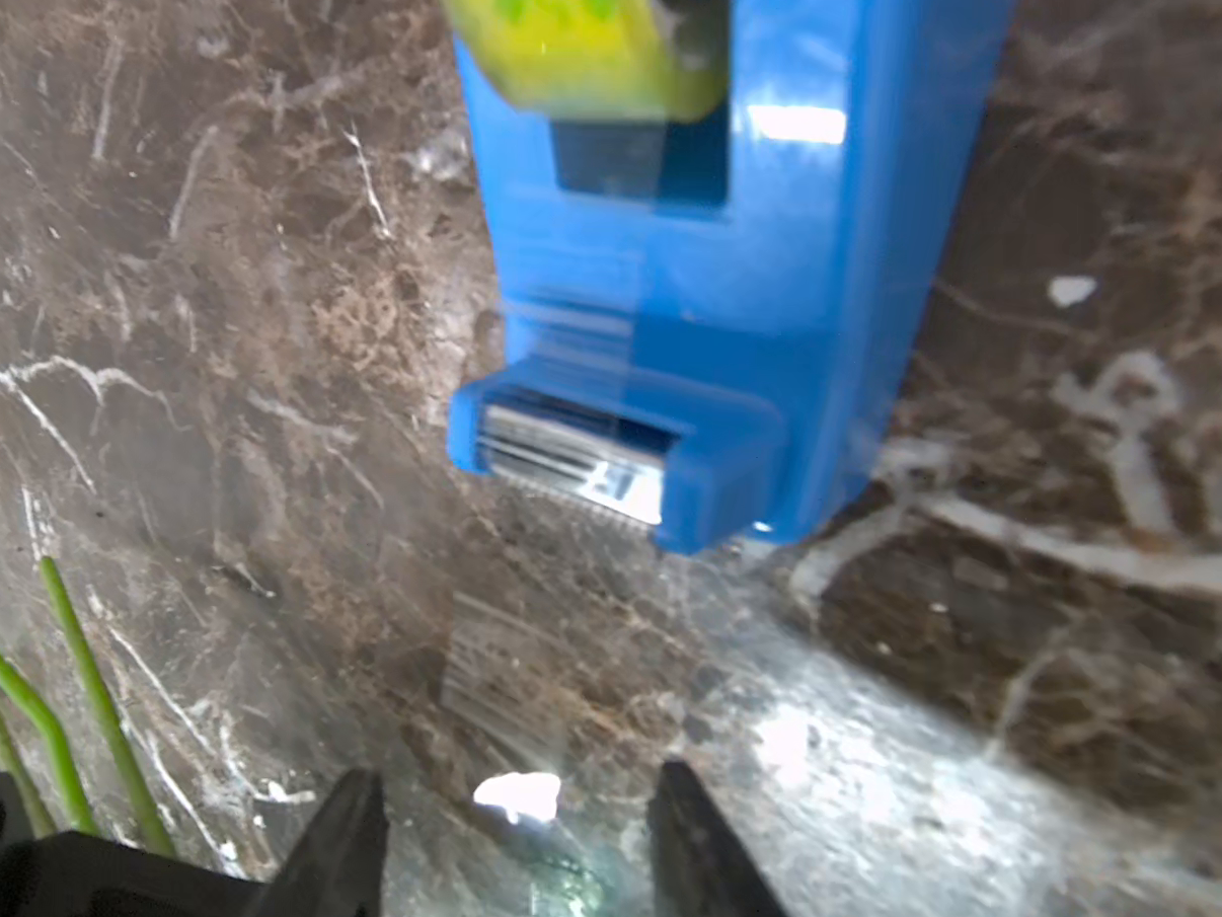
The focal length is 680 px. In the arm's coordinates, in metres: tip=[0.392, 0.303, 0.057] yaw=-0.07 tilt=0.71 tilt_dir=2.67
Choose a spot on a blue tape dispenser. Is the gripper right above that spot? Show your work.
Blue tape dispenser: pixel (810, 234)
Where the gripper would land: (661, 668)
Offset right in the image ≈ 0.030 m
Offset up in the image ≈ 0.072 m
Image right, in the arm's axes = (cos(yaw), sin(yaw)) = (cos(-0.07), sin(-0.07)) = (0.998, -0.070)
Image up, in the arm's axes = (-sin(yaw), cos(yaw)) = (0.070, 0.998)
Move = offset right × image right + offset up × image up = 0.030 × (0.998, -0.070) + 0.072 × (0.070, 0.998) = (0.035, 0.070) m
Goal = tip + move = (0.392, 0.303) + (0.035, 0.070) = (0.427, 0.373) m
Distance to move = √(0.035² + 0.070²) = 0.078 m
Lined up (within 0.02 m)? 0.078 ≥ 0.02, so no
